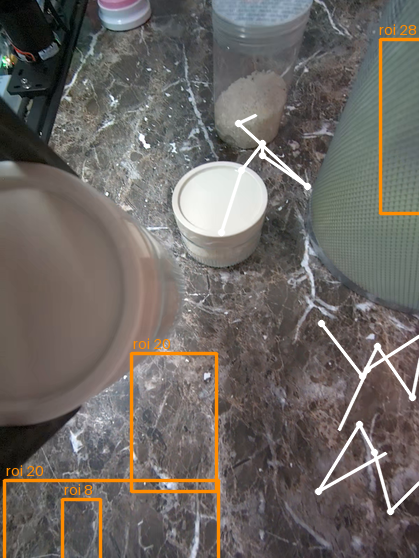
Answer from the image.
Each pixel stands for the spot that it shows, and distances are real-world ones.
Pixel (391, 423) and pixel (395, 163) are 0.216m apart.
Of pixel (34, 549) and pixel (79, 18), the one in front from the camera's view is pixel (34, 549).
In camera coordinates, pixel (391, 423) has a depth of 0.210m.
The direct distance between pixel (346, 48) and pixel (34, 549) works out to 0.700m.
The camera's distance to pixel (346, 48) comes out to 0.374m.
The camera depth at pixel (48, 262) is 0.065m.
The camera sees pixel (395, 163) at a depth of 0.140m.
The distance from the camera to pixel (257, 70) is 0.241m.
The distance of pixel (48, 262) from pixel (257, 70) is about 0.281m.
